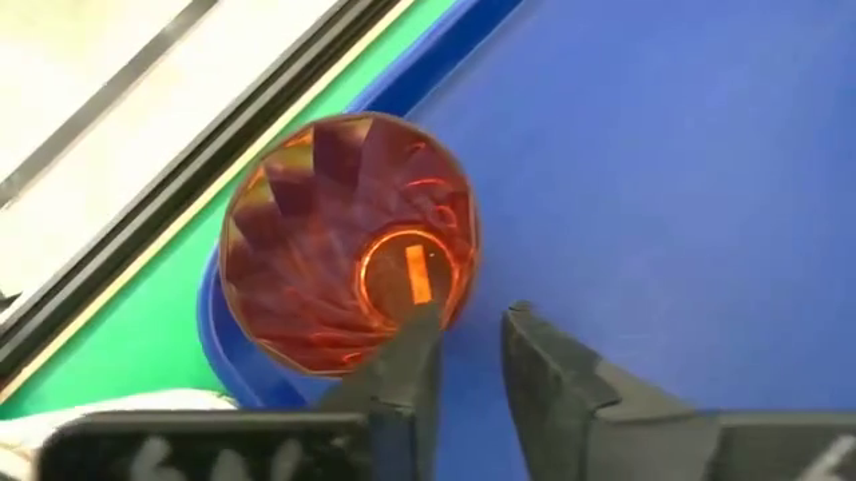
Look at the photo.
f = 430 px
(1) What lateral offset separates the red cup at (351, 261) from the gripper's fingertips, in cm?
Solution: Roughly 4.2 centimetres left for the red cup at (351, 261).
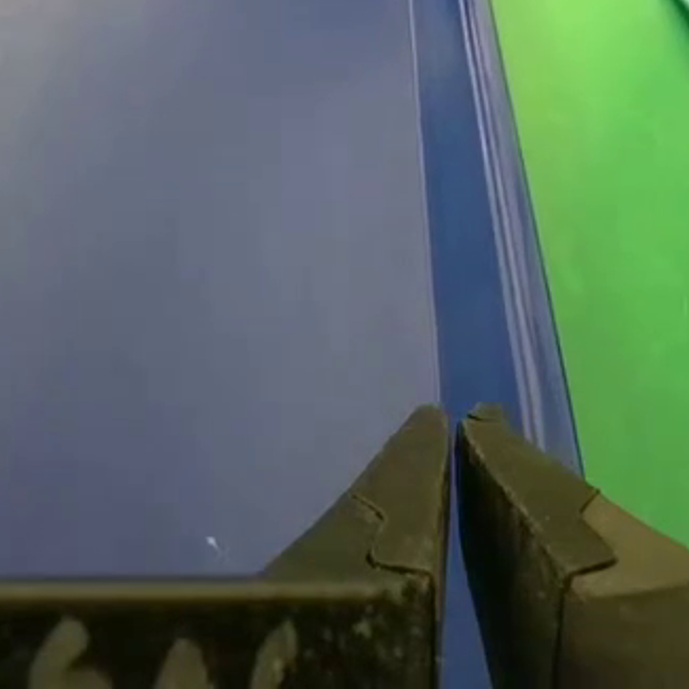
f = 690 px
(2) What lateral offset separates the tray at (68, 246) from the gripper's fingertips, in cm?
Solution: Roughly 9.1 centimetres left for the tray at (68, 246).
